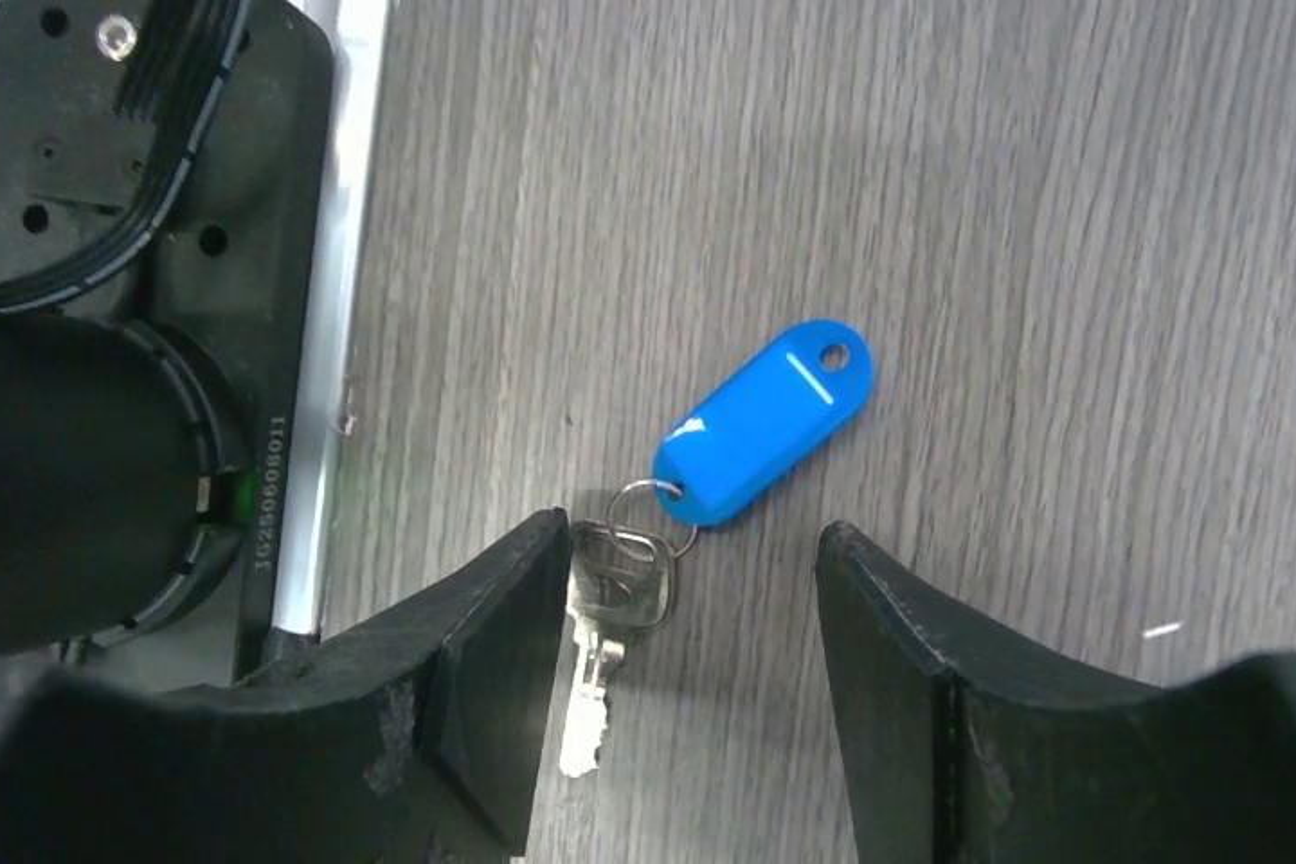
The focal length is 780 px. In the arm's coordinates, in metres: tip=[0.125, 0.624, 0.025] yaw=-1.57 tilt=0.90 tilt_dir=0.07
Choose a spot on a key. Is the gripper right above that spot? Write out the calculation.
Key: pixel (611, 591)
Spot straight below the gripper: (692, 532)
Gap right in the picture ≈ -0.017 m
Gap up in the picture ≈ -0.012 m
Picture right, in the arm's axes = (cos(yaw), sin(yaw)) = (cos(-1.57), sin(-1.57)) = (0.001, -1.000)
Picture up, in the arm's axes = (-sin(yaw), cos(yaw)) = (1.000, 0.001)
Move = gap right * picture right + gap up * picture up = -0.017 * (0.001, -1.000) + (-0.012) * (1.000, 0.001) = (-0.012, 0.017) m
Target = tip + move = (0.125, 0.624) + (-0.012, 0.017) = (0.113, 0.641) m
Length of the move = sqrt((-0.012)^2 + 0.017^2) = 0.021 m
Lined up (within 0.02 m)? 0.021 >= 0.02, so no
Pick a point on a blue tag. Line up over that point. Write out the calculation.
Blue tag: pixel (765, 425)
Spot straight below the gripper: (692, 532)
Gap right in the picture ≈ 0.015 m
Gap up in the picture ≈ 0.020 m
Picture right, in the arm's axes = (cos(yaw), sin(yaw)) = (cos(-1.57), sin(-1.57)) = (0.001, -1.000)
Picture up, in the arm's axes = (-sin(yaw), cos(yaw)) = (1.000, 0.001)
Move = gap right * picture right + gap up * picture up = 0.015 * (0.001, -1.000) + 0.020 * (1.000, 0.001) = (0.020, -0.015) m
Target = tip + move = (0.125, 0.624) + (0.020, -0.015) = (0.145, 0.609) m
Length of the move = sqrt(0.020^2 + (-0.015)^2) = 0.025 m
Lined up before moving (within 0.02 m)? 0.025 >= 0.02, so no
